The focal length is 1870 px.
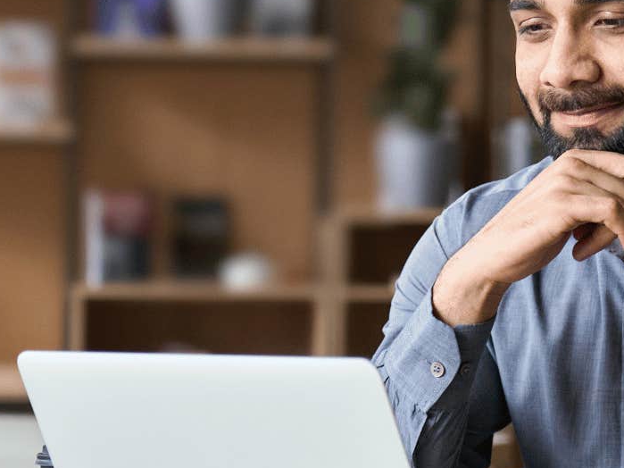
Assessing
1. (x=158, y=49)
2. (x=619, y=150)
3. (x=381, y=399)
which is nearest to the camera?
(x=381, y=399)

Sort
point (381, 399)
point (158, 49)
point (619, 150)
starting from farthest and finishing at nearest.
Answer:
point (158, 49) > point (619, 150) > point (381, 399)

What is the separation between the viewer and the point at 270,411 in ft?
4.20

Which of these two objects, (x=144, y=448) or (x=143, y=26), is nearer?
(x=144, y=448)

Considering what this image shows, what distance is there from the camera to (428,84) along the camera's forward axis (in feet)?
15.5

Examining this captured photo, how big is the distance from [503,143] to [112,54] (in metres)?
1.02

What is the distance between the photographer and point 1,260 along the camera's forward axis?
5.04 metres

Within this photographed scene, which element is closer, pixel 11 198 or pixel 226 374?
pixel 226 374

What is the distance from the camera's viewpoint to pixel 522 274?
1693mm

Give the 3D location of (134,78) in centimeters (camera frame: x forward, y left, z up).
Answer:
(501, 47, 41)

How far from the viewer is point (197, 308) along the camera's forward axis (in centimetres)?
494

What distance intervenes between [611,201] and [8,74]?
3351 millimetres

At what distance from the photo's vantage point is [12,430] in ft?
10.1

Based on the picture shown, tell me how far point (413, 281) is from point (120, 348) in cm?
302

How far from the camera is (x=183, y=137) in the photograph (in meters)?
5.02

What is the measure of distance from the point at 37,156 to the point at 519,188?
3.21 meters

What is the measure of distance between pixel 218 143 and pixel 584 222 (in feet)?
11.0

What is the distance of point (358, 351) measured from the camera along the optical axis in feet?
15.5

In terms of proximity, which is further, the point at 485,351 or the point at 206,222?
the point at 206,222

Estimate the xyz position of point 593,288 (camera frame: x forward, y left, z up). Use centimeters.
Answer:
(183, -28, -5)

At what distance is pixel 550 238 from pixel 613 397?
8.7 inches

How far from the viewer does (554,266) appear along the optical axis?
74.1 inches

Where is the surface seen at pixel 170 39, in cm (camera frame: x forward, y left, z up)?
(484, 36, 50)
